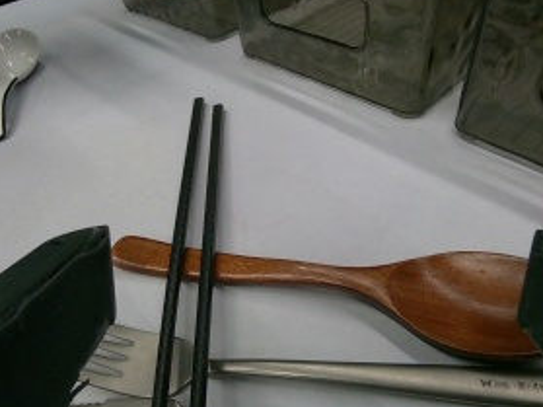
Q: How big is the depth gap between pixel (292, 14) and the wooden spoon seen at (403, 285)? Tell me briefly.
A: I'd say 10.5 cm.
Q: How big is the depth gap between pixel (450, 168) and the fork seen at (115, 353)? Tell me briefly.
A: I'd say 4.8 cm.
Q: How big is the depth gap between pixel (71, 115) and pixel (170, 221)? Tell me briefly.
A: I'd say 8.5 cm.
Q: How big is the depth gap between pixel (125, 90) and pixel (448, 328)? Tell me briefly.
A: I'd say 16.6 cm.
Q: what is distance of pixel (419, 380) to the camera
Tell me briefly.
A: Maybe 13.2 cm.
Q: I need the actual distance from pixel (125, 90) to pixel (71, 115), not the on-screen one. Tell me briefly.
A: Roughly 4.1 cm in a straight line.
Q: If I drew a straight line from the fork seen at (115, 353) to the wooden spoon seen at (403, 285), how long would it be? Tell me briefly.
A: ~10.8 cm
